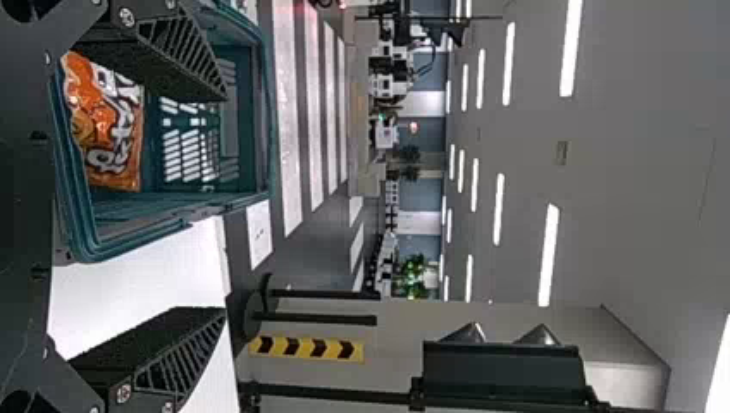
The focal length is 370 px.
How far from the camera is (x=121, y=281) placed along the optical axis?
0.439 metres

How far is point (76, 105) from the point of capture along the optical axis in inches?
10.72

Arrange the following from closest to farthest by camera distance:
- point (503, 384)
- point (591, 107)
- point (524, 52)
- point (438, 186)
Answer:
point (503, 384) → point (591, 107) → point (524, 52) → point (438, 186)

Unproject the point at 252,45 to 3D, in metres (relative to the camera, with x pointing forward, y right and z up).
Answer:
(0.447, -0.136, 0.192)

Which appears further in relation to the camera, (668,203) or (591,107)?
(591,107)

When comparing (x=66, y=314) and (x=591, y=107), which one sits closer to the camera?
(x=66, y=314)

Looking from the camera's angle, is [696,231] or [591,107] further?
[591,107]

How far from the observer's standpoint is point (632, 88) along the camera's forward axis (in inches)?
105.16

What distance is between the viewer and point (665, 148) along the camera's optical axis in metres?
2.333

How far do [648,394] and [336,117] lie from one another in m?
4.654

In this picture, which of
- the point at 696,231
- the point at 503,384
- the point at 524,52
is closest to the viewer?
the point at 503,384

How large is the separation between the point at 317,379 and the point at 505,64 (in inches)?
219.05

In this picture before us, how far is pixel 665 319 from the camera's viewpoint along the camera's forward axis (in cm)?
231.1

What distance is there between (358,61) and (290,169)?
4479 mm

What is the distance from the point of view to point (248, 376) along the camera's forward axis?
2577 millimetres

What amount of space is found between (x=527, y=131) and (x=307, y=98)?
298.3cm

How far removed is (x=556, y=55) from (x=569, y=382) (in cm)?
360.6

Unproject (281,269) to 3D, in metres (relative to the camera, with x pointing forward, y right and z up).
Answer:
(3.268, -0.732, -0.566)

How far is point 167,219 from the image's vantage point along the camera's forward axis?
0.922 ft

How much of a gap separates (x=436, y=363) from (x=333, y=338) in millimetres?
1081

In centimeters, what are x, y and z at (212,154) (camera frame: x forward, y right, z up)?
(48.0, -19.6, 6.5)

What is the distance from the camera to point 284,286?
3347 mm

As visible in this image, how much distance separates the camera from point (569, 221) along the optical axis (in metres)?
3.680
